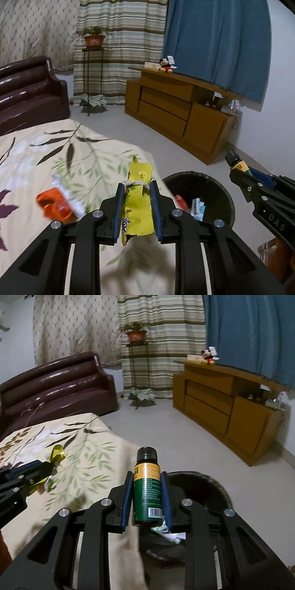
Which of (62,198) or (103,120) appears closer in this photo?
(62,198)

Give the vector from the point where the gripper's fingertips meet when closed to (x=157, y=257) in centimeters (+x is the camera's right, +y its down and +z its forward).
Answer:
(2.5, 9.5, 0.2)

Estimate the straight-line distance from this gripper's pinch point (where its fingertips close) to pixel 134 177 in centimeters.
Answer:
1.1

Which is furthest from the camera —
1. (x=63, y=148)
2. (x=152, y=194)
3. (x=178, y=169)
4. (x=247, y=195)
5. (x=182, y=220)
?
(x=178, y=169)

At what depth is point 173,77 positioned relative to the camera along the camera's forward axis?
1122 millimetres

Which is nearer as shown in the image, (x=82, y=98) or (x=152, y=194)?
(x=152, y=194)

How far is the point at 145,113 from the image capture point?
165.3 cm

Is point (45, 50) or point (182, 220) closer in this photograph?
point (182, 220)

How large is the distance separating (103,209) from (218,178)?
125.0 cm

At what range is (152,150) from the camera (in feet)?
4.341

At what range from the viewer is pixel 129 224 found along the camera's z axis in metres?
0.093

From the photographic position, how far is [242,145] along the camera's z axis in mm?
1387

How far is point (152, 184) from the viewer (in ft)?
0.365

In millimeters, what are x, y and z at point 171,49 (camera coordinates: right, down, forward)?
(346, -1333, 1524)

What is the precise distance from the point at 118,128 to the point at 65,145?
1.313 m

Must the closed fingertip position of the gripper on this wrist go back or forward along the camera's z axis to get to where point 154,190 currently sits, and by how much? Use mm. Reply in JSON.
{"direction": "back", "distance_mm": 26}

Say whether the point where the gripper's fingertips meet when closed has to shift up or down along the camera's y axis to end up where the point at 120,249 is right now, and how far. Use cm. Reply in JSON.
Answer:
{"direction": "down", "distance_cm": 8.6}

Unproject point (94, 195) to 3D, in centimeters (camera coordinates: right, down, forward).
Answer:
(-8.1, 7.4, 19.6)

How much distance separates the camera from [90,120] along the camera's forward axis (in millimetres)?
1681

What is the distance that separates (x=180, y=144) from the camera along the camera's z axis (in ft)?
4.662

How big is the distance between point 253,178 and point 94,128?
161.8cm

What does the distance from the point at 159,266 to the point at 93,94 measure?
220.1cm

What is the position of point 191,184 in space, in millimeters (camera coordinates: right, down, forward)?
(146, 120, 431)

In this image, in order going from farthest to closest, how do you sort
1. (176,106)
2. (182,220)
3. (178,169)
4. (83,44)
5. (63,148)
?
(83,44)
(176,106)
(178,169)
(63,148)
(182,220)

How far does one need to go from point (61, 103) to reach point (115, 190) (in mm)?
1744

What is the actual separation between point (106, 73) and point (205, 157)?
1776mm

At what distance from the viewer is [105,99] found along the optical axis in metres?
2.070
